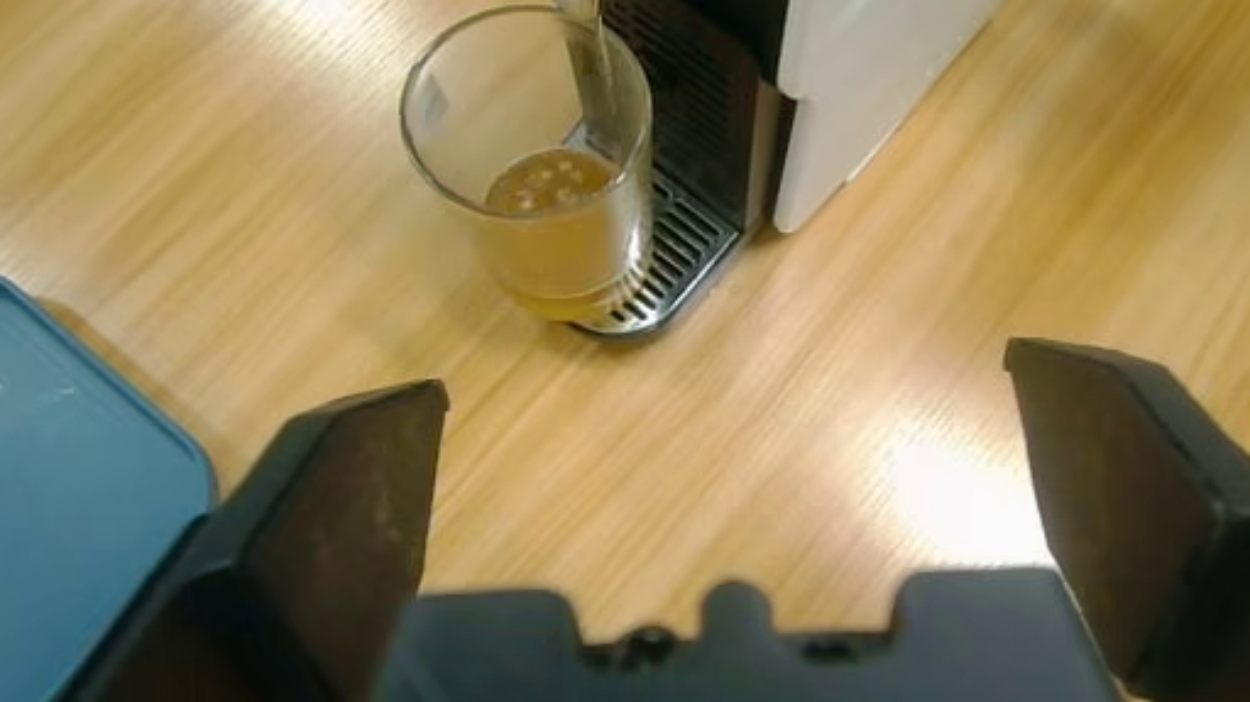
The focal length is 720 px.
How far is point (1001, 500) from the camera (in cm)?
30.3
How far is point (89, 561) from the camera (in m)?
0.274
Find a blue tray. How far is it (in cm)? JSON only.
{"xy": [55, 480], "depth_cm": 28.1}
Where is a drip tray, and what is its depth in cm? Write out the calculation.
Pixel: (691, 248)
Edge pixels: (630, 338), (702, 201)
Size in pixels = √((702 - 630)² + (338 - 201)²) = 155 px
Real size ≈ 6.6 cm
Distance = focal length × real size / size in pixels = 720 × 6.6 / 155 = 30.7 cm
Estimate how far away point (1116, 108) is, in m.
0.353
